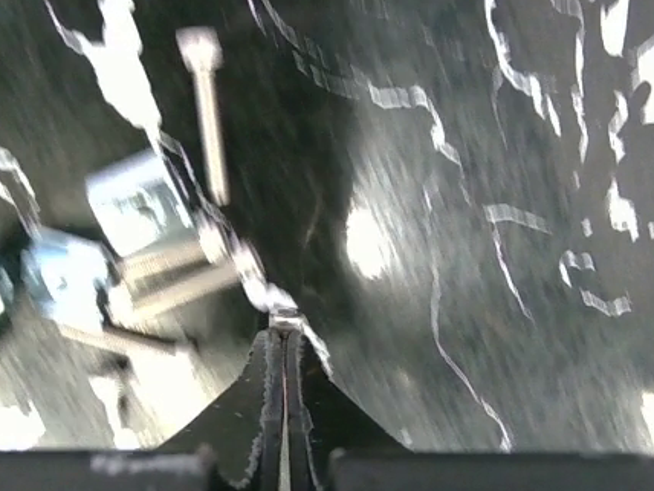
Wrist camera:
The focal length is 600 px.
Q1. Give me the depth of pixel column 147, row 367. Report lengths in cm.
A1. 15.2 centimeters

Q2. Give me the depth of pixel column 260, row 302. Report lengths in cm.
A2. 15.0 centimeters

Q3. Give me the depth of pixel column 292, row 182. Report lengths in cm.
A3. 14.3 centimeters

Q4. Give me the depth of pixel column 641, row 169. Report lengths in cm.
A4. 15.1 centimeters

